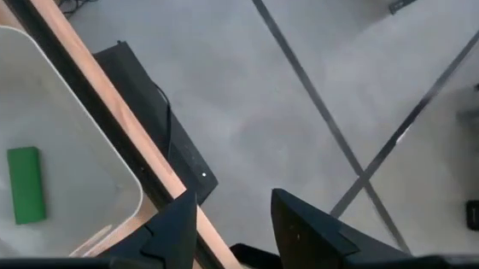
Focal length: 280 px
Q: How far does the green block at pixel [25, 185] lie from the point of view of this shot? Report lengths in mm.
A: I'd estimate 273 millimetres.
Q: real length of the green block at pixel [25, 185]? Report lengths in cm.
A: around 7.5 centimetres
